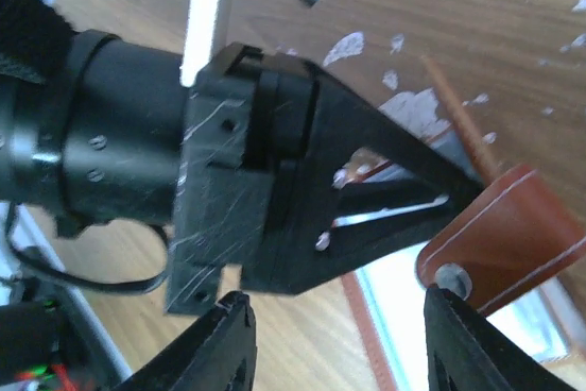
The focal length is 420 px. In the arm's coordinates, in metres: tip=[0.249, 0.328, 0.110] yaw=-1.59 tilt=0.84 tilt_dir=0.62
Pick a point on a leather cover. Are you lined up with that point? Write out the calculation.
Leather cover: pixel (517, 235)
Spot straight below the gripper: (469, 281)
Offset right in the image ≈ 0.034 m
Offset up in the image ≈ 0.018 m
Image right, in the arm's axes = (cos(yaw), sin(yaw)) = (cos(-1.59), sin(-1.59)) = (-0.019, -1.000)
Image up, in the arm's axes = (-sin(yaw), cos(yaw)) = (1.000, -0.019)
Move = offset right * image right + offset up * image up = 0.034 * (-0.019, -1.000) + 0.018 * (1.000, -0.019) = (0.017, -0.034) m
New position = tip + move = (0.249, 0.328) + (0.017, -0.034) = (0.266, 0.294) m
Distance to move = sqrt(0.017^2 + (-0.034)^2) = 0.038 m
Lined up (within 0.02 m)? 0.038 >= 0.02, so no
